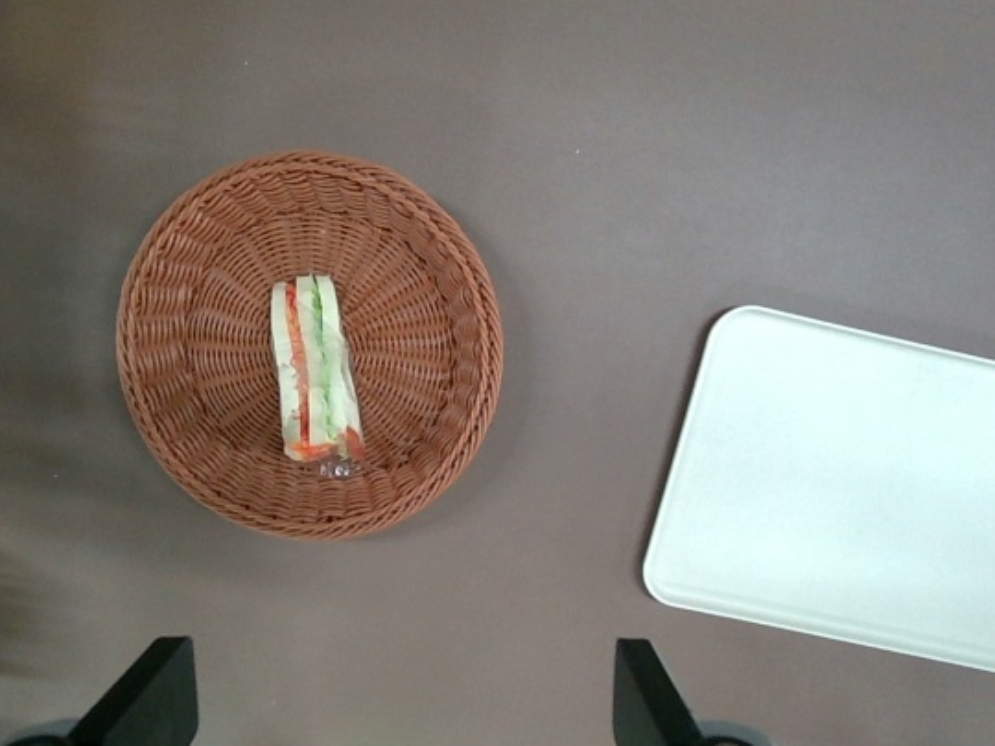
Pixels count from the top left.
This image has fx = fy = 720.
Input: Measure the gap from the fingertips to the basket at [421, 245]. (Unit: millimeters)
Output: approximately 435 mm
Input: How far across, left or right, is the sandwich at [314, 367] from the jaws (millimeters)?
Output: left 92 mm
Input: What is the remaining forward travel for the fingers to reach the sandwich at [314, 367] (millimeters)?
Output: approximately 352 mm
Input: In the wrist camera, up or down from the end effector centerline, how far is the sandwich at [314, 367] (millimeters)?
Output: up 32 mm
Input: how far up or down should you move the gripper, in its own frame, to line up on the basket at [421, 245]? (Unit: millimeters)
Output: up 121 mm
